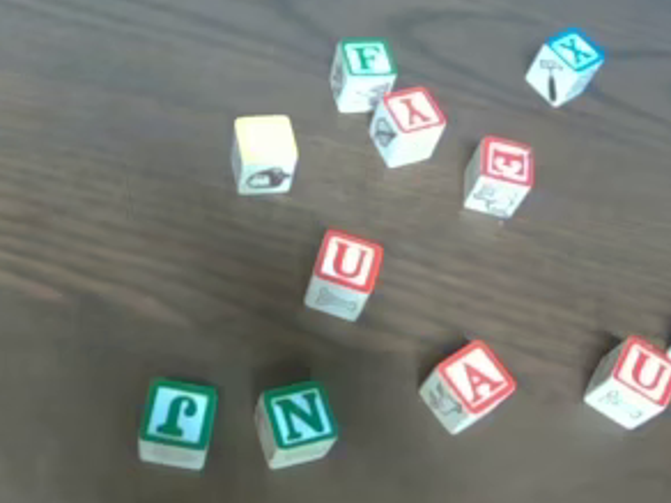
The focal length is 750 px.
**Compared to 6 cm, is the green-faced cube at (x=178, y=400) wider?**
No

